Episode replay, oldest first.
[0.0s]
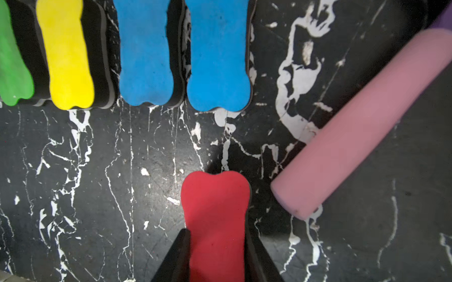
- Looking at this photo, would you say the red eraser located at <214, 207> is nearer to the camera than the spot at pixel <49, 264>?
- Yes
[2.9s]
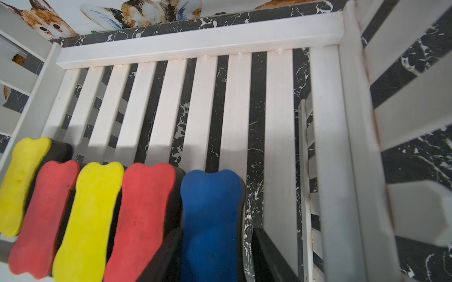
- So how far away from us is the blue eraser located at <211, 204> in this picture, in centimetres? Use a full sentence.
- The photo places the blue eraser located at <211, 204> at a depth of 9.4 cm.
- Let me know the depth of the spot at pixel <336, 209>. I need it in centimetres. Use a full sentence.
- Judging by eye, the spot at pixel <336, 209> is 10.2 cm from the camera.
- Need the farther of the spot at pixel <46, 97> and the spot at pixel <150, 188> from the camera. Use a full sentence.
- Out of the spot at pixel <46, 97> and the spot at pixel <150, 188>, the one further from the camera is the spot at pixel <46, 97>.
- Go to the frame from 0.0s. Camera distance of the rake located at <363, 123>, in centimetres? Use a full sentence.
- The distance from the camera to the rake located at <363, 123> is 8.7 cm.
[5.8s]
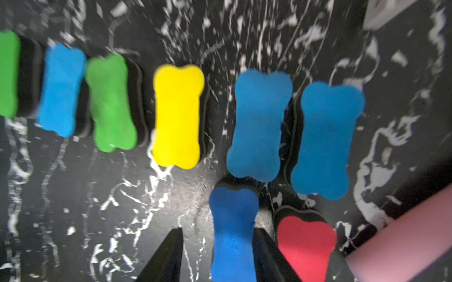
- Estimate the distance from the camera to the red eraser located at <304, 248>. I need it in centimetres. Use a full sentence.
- The depth of the red eraser located at <304, 248> is 12.1 cm.
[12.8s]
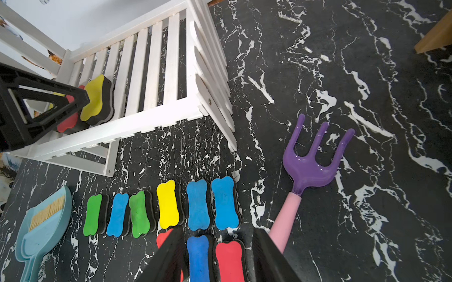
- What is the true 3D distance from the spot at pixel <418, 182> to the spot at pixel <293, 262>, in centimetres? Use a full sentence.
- The segment joining the spot at pixel <418, 182> and the spot at pixel <293, 262> has a length of 18.0 cm.
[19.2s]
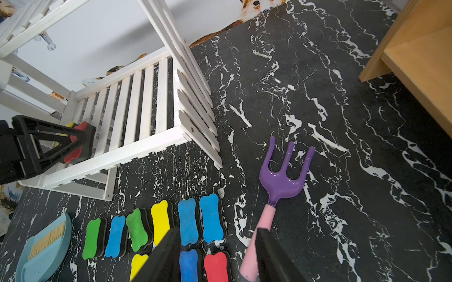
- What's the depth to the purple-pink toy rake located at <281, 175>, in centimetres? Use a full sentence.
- Measured from the camera, the purple-pink toy rake located at <281, 175> is 29.8 cm away.
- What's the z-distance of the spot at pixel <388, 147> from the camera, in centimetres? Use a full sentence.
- The camera's distance to the spot at pixel <388, 147> comes out to 27.4 cm.
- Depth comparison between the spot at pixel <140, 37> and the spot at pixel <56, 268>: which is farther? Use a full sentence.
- Of the spot at pixel <140, 37> and the spot at pixel <56, 268>, the camera is farther from the spot at pixel <140, 37>.
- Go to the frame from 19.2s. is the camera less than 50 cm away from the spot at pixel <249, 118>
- Yes
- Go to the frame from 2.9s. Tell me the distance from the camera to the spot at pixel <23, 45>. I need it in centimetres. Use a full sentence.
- The camera's distance to the spot at pixel <23, 45> comes out to 15.6 cm.
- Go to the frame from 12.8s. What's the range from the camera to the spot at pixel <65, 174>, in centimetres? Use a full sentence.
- In camera coordinates, the spot at pixel <65, 174> has a depth of 42.4 cm.
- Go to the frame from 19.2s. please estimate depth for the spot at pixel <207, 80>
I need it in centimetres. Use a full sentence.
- Measured from the camera, the spot at pixel <207, 80> is 46.0 cm away.
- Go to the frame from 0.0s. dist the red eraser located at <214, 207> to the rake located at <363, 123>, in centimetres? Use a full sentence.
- In the real scene, the red eraser located at <214, 207> and the rake located at <363, 123> are separated by 8.5 cm, point to point.
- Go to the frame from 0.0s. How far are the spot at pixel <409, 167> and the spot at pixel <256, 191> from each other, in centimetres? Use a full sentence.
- From the spot at pixel <409, 167> to the spot at pixel <256, 191> it is 8.7 cm.
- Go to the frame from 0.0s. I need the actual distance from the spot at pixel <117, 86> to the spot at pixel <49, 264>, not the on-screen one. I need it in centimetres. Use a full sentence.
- A straight line from the spot at pixel <117, 86> to the spot at pixel <49, 264> would be 19.0 cm long.
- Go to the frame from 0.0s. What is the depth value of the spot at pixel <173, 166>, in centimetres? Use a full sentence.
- The distance from the camera to the spot at pixel <173, 166> is 12.7 cm.
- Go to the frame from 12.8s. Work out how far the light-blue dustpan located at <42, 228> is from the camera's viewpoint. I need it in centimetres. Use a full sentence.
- The light-blue dustpan located at <42, 228> sits 36.2 cm from the camera.
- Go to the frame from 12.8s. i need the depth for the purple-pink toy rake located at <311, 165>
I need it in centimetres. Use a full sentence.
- The purple-pink toy rake located at <311, 165> sits 25.2 cm from the camera.
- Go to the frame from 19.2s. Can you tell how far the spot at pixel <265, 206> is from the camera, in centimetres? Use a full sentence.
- The range from the camera to the spot at pixel <265, 206> is 28.1 cm.
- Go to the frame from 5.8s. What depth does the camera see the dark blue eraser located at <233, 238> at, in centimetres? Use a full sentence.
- Along the camera's viewing axis, the dark blue eraser located at <233, 238> is 11.8 cm out.
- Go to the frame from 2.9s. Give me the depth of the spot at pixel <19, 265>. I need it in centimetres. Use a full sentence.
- Seen from the camera, the spot at pixel <19, 265> lies at a depth of 10.3 cm.
